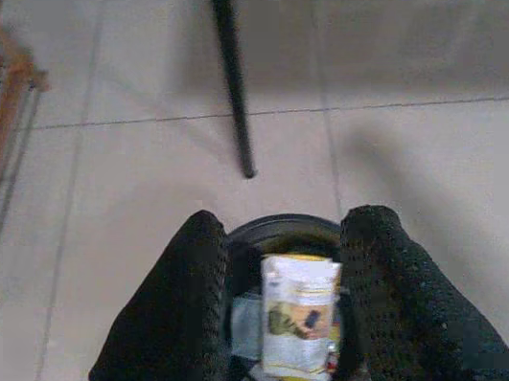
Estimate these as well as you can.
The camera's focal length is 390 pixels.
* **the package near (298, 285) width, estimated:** 98 mm
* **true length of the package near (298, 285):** 168 mm
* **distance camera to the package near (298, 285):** 560 mm
